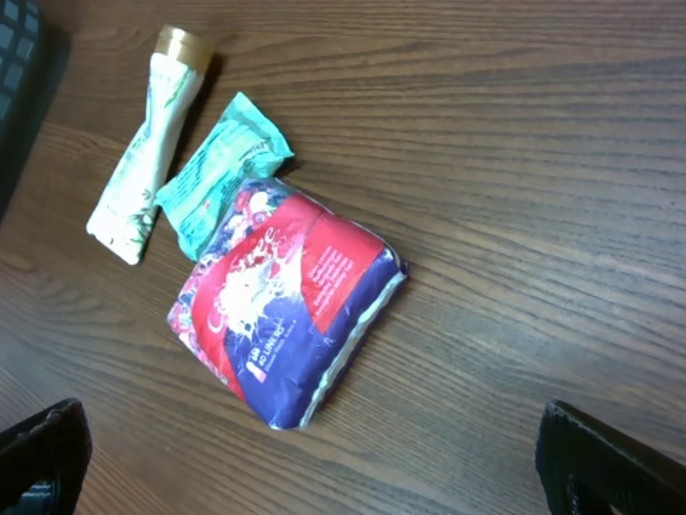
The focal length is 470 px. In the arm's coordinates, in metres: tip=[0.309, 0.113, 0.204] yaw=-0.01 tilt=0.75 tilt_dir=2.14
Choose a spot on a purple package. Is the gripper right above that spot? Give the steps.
Purple package: at (296, 278)
Spot straight below the gripper: (472, 369)
Error right in the picture ≈ -0.093 m
Error up in the picture ≈ 0.055 m
Picture right, in the arm's axes = (cos(yaw), sin(yaw)) = (cos(-0.01), sin(-0.01)) = (1.000, -0.010)
Picture up, in the arm's axes = (-sin(yaw), cos(yaw)) = (0.010, 1.000)
Move = error right × picture right + error up × picture up = -0.093 × (1.000, -0.010) + 0.055 × (0.010, 1.000) = (-0.092, 0.056) m
Goal = tip + move = (0.309, 0.113) + (-0.092, 0.056) = (0.217, 0.169) m
Length of the move = √((-0.092)² + 0.056²) = 0.108 m
Lined up (within 0.02 m)? 0.108 ≥ 0.02, so no
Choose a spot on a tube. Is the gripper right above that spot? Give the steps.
Tube: at (122, 221)
Spot straight below the gripper: (472, 369)
Error right in the picture ≈ -0.301 m
Error up in the picture ≈ 0.124 m
Picture right, in the arm's axes = (cos(yaw), sin(yaw)) = (cos(-0.01), sin(-0.01)) = (1.000, -0.010)
Picture up, in the arm's axes = (-sin(yaw), cos(yaw)) = (0.010, 1.000)
Move = error right × picture right + error up × picture up = -0.301 × (1.000, -0.010) + 0.124 × (0.010, 1.000) = (-0.300, 0.127) m
Goal = tip + move = (0.309, 0.113) + (-0.300, 0.127) = (0.009, 0.240) m
Length of the move = √((-0.300)² + 0.127²) = 0.326 m
Lined up (within 0.02 m)? 0.326 ≥ 0.02, so no
